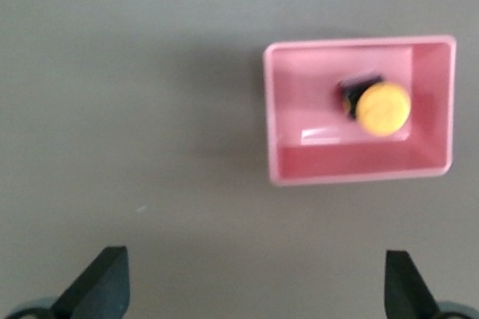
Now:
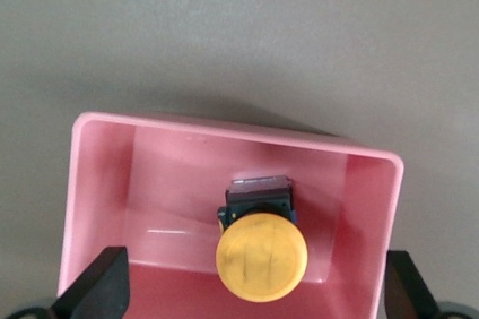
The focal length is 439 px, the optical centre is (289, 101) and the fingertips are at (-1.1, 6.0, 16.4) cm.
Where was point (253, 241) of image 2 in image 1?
[379, 97]
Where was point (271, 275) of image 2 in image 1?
[392, 115]
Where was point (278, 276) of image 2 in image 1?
[396, 115]
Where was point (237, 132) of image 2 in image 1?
[349, 41]
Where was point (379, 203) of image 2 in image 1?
[441, 73]
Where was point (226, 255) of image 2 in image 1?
[364, 110]
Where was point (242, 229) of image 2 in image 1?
[370, 93]
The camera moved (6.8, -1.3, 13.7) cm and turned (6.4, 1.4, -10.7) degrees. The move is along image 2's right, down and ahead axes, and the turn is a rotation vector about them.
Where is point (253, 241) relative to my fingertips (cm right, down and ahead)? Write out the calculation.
Match in image 1: (379, 97)
Lens distortion: small
Without the rotation = (379, 97) rotated by (-6.4, -1.4, 10.7) degrees = (363, 162)
Parallax in x = 363 - 253 = 110 px
Pixels from centre = 363 - 289 = 74 px
Depth = (focal length * move right - pixels from centre * move ahead) / parallax = (439 * 6.8 - 74 * 13.7) / 110 = (2985.2 - 1013.8) / 110 = 1971.4 / 110 = 17.9 cm
Right of the camera = (x - centre x) * depth / focal length = (253 - 289) * 17.9 / 439 = -1.5 cm
Down from the camera = (y - centre y) * depth / focal length = (241 - 101) * 17.9 / 439 = 5.7 cm
From the fingertips = (right, down, depth) - fingertips = (-1.5, 5.7, 17.9) - (-1.1, 6.0, 16.4) = (-0.4, -0.3, 1.5) cm
Between the fingers? no
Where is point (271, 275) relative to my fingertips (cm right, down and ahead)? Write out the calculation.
Match in image 1: (392, 115)
Lens distortion: small
Without the rotation = (392, 115) rotated by (-6.4, -1.4, 10.7) degrees = (373, 182)
Parallax in x = 373 - 271 = 102 px
Pixels from centre = 373 - 289 = 84 px
Depth = (focal length * move right - pixels from centre * move ahead) / parallax = (439 * 6.8 - 84 * 13.7) / 102 = (2985.2 - 1150.8) / 102 = 1834.4 / 102 = 18.0 cm
Right of the camera = (x - centre x) * depth / focal length = (271 - 289) * 18.0 / 439 = -0.7 cm
Down from the camera = (y - centre y) * depth / focal length = (275 - 101) * 18.0 / 439 = 7.1 cm
From the fingertips = (right, down, depth) - fingertips = (-0.7, 7.1, 18.0) - (-1.1, 6.0, 16.4) = (0.4, 1.1, 1.6) cm
Between the fingers? maybe
